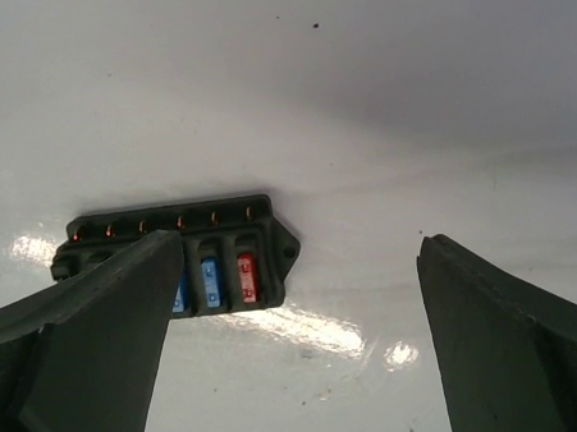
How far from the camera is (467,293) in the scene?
107mm

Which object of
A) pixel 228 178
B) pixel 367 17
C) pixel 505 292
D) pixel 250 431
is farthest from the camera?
pixel 250 431

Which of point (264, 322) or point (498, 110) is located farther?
point (264, 322)

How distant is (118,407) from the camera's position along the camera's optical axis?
106mm

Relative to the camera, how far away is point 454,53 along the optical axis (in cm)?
20.8

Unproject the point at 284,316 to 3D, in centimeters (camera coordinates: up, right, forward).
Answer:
(-4.8, -0.2, 24.7)

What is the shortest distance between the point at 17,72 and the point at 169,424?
0.618 ft

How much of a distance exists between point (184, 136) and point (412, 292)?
0.128 meters

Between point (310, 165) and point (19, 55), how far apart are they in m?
0.139

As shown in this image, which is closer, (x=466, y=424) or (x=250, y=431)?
(x=466, y=424)

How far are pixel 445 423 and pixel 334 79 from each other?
0.584 ft

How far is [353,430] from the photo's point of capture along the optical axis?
26.0 cm

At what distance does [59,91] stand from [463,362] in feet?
0.668

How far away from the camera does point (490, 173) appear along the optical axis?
0.721 ft

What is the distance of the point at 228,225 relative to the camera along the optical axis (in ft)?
0.709

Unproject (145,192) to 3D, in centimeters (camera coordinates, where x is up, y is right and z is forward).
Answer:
(1.1, -6.6, 23.6)

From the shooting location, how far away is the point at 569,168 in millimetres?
216

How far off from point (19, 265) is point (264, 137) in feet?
0.449

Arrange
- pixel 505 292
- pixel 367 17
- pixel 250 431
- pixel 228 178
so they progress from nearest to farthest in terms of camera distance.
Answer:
pixel 505 292 < pixel 367 17 < pixel 228 178 < pixel 250 431

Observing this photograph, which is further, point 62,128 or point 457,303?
point 62,128

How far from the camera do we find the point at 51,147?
0.234m

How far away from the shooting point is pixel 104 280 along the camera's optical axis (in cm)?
10.4

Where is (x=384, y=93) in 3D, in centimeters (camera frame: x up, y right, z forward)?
(5.3, 4.2, 21.5)
